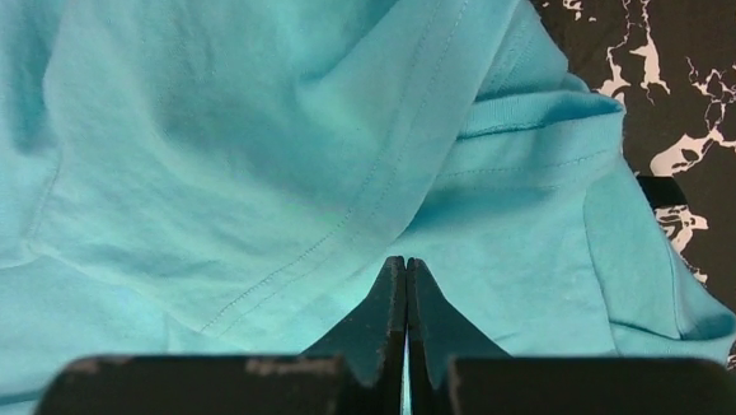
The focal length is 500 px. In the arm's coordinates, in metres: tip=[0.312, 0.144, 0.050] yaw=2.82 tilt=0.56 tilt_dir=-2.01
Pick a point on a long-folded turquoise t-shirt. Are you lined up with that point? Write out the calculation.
Long-folded turquoise t-shirt: pixel (267, 96)
Where the gripper would land: (401, 239)
Gap right in the image ≈ -0.040 m
Gap up in the image ≈ 0.050 m
Image right, in the arm's axes = (cos(yaw), sin(yaw)) = (cos(2.82), sin(2.82)) = (-0.949, 0.316)
Image up, in the arm's axes = (-sin(yaw), cos(yaw)) = (-0.316, -0.949)
Move = gap right × image right + gap up × image up = -0.040 × (-0.949, 0.316) + 0.050 × (-0.316, -0.949) = (0.022, -0.060) m
Target = tip + move = (0.312, 0.144) + (0.022, -0.060) = (0.334, 0.084) m
Length of the move = √(0.022² + (-0.060)²) = 0.064 m
Lined up (within 0.02 m)? 0.064 ≥ 0.02, so no
